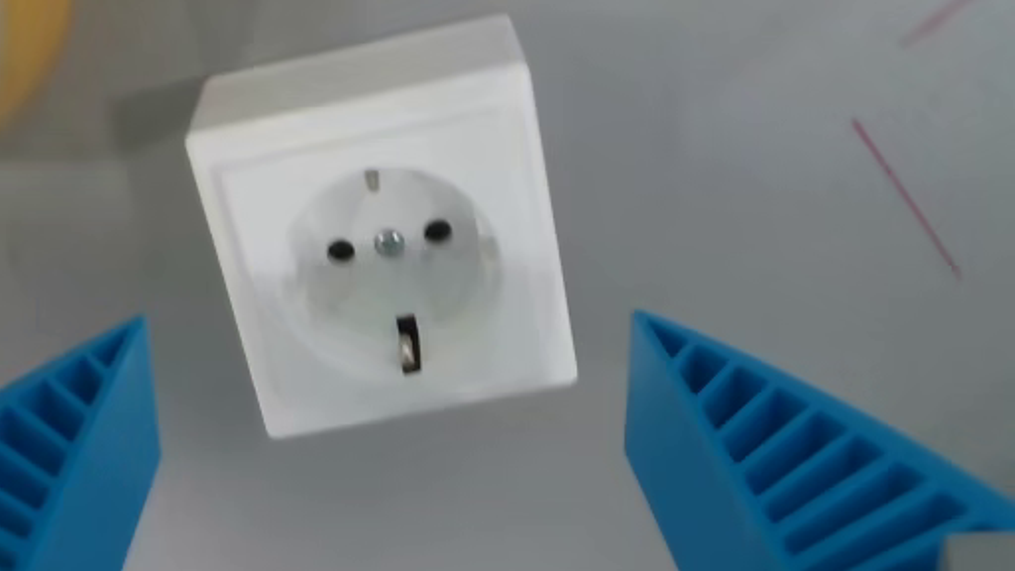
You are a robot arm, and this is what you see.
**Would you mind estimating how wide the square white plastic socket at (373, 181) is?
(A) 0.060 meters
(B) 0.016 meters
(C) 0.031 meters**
(A) 0.060 meters

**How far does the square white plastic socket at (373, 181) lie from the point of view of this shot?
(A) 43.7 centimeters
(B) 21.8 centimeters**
(B) 21.8 centimeters

